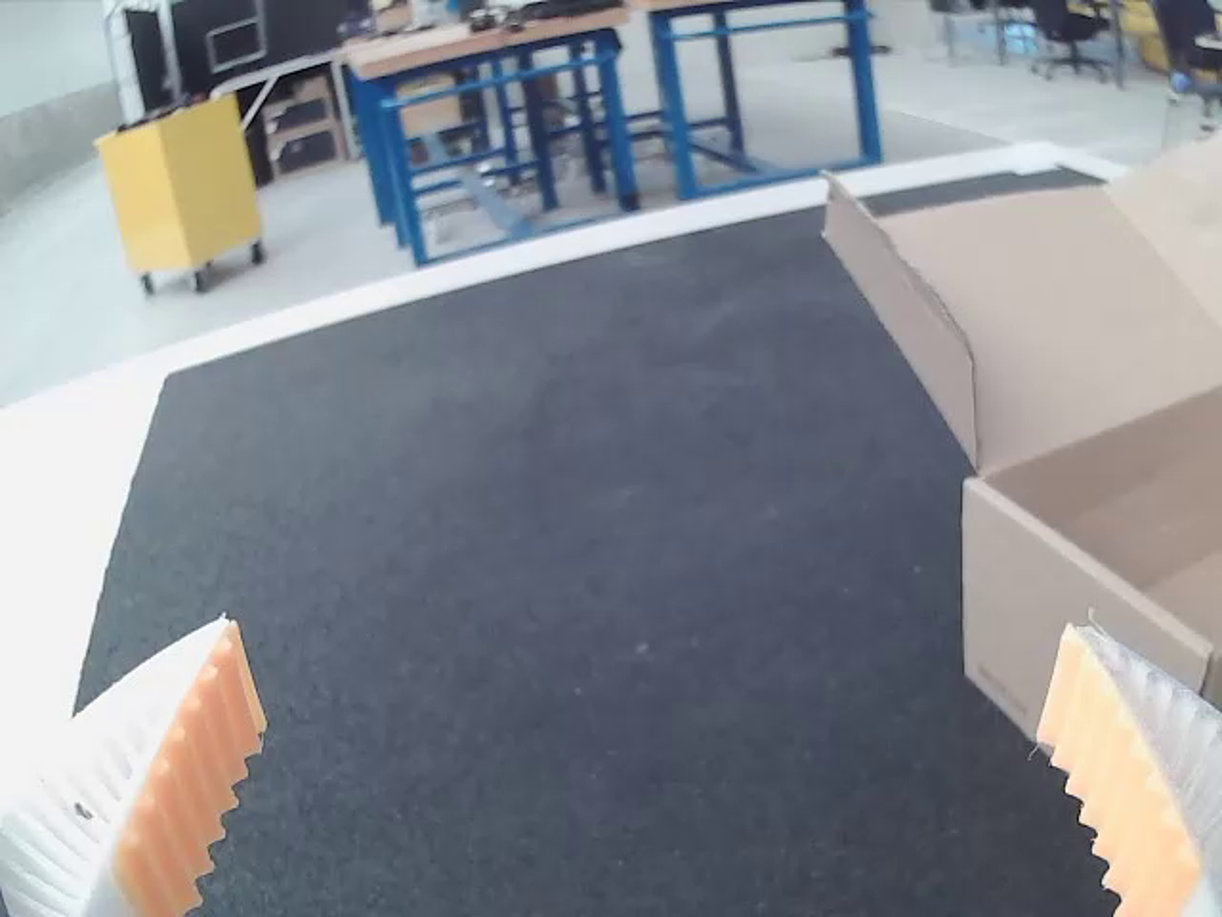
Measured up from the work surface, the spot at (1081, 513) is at 52 millimetres.
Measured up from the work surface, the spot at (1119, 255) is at 128 millimetres.
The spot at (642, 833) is 0 millimetres above the work surface.
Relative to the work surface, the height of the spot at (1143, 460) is 64 millimetres.
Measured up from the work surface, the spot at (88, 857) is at 205 millimetres.
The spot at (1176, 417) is 79 millimetres above the work surface.
